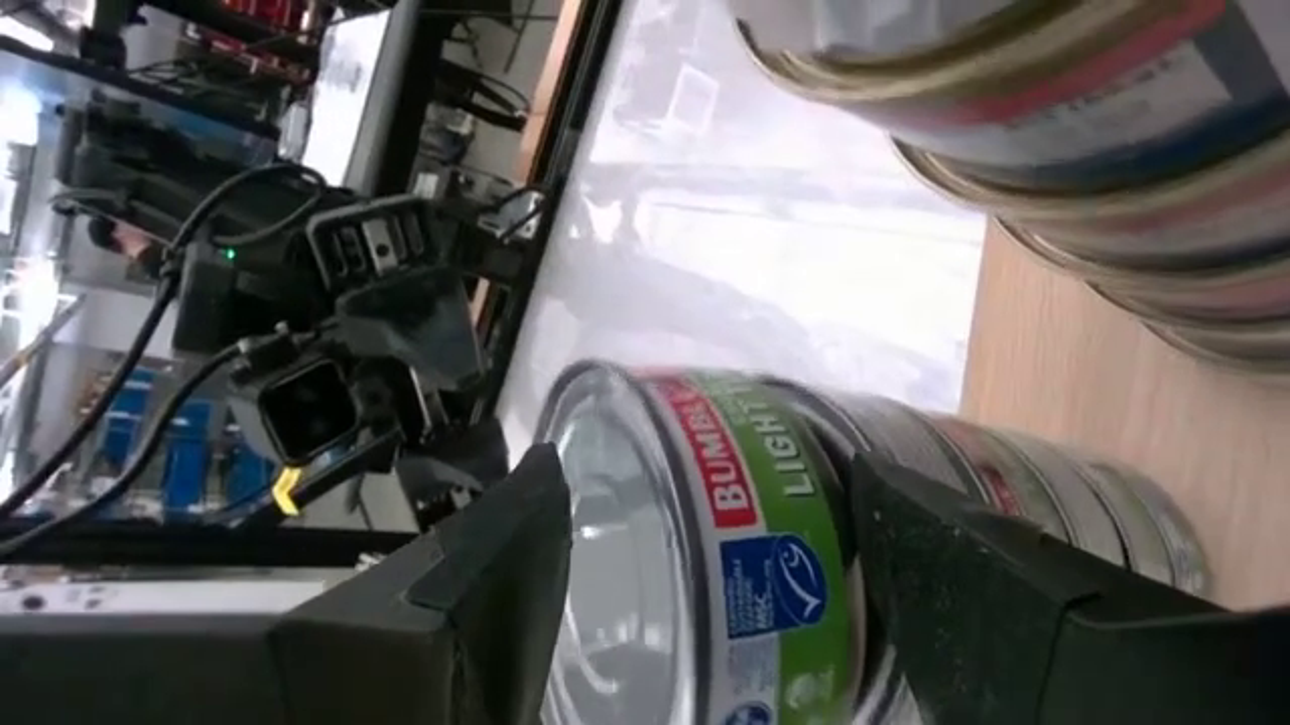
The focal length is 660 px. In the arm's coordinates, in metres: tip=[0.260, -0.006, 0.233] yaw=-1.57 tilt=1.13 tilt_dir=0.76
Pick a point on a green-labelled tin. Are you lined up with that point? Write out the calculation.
Green-labelled tin: pixel (706, 544)
Where the gripper would land if it went straight down: (716, 476)
Gap right in the picture ≈ 0.009 m
Gap up in the picture ≈ -0.012 m
Picture right, in the arm's axes = (cos(yaw), sin(yaw)) = (cos(-1.57), sin(-1.57)) = (0.001, -1.000)
Picture up, in the arm's axes = (-sin(yaw), cos(yaw)) = (1.000, 0.001)
Move = gap right × picture right + gap up × picture up = 0.009 × (0.001, -1.000) + (-0.012) × (1.000, 0.001) = (-0.012, -0.009) m
New position = tip + move = (0.260, -0.006) + (-0.012, -0.009) = (0.248, -0.015) m
Distance to move = √((-0.012)² + (-0.009)²) = 0.015 m
Lined up (within 0.02 m)? 0.015 < 0.02, so yes
